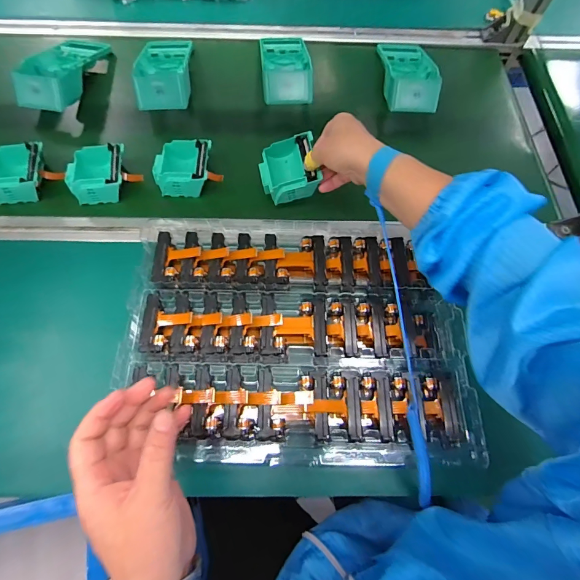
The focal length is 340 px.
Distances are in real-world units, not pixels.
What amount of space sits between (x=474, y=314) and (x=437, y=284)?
4.1 cm

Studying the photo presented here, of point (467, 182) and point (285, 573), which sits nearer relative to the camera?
point (467, 182)

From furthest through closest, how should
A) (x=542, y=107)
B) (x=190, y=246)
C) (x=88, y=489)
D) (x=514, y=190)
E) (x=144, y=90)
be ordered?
(x=542, y=107) → (x=144, y=90) → (x=190, y=246) → (x=514, y=190) → (x=88, y=489)

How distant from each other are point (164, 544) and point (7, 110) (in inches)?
29.83

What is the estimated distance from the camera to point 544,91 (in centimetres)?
71.5

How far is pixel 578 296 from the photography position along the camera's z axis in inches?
9.50

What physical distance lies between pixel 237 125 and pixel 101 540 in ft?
1.92

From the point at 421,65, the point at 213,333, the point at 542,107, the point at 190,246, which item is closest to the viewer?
the point at 213,333

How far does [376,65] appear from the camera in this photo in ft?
2.23

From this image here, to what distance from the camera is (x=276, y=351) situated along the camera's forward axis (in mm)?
379

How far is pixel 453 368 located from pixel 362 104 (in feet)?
1.90

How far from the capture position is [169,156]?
1.639 ft

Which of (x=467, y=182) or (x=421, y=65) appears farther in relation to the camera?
(x=421, y=65)

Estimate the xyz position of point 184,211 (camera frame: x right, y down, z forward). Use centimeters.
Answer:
(-15.4, -11.5, 50.2)

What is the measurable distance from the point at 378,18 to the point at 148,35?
54.6 centimetres

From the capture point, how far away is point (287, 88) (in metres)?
0.57

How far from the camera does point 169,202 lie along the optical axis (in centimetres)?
50.7

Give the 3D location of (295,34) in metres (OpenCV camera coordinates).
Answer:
(0.010, -0.512, 0.689)

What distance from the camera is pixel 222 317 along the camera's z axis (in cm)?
38.0

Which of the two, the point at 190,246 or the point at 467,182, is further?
the point at 190,246

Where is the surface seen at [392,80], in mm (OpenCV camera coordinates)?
(171, -348, 571)

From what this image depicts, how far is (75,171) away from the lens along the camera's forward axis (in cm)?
48.5

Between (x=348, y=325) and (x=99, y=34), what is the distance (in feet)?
2.44
